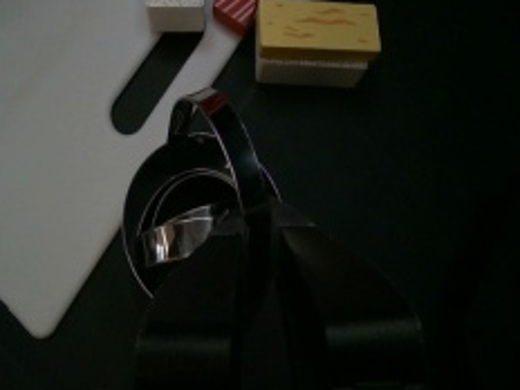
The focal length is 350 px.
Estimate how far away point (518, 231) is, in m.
0.233
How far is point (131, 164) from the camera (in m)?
0.230
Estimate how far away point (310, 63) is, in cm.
23.3
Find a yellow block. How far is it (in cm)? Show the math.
Location: (288, 30)
Opposite edges: (258, 28), (376, 31)
Size in pixels = √((376 − 258)² + (31 − 28)²) = 118 px
Actual size ≈ 7.8 cm
Distance = focal length × actual size / size in pixels = 350 × 7.8 / 118 = 23.1 cm
